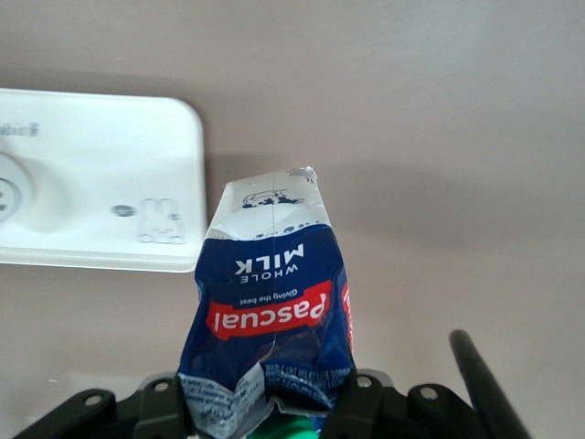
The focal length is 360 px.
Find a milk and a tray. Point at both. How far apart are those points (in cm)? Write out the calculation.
Milk: at (274, 293), depth ~ 12.5 cm
Tray: at (91, 183), depth ~ 42.0 cm
Gap across the image ~ 24.6 cm
Depth gap = 42.0 - 12.5 = 29.5 cm
Total distance = sqrt(gap across the image**2 + depth gap**2) = sqrt(24.6**2 + 29.5**2) = 38.4 cm
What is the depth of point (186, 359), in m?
0.110
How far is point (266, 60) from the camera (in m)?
0.370
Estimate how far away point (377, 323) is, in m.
0.515
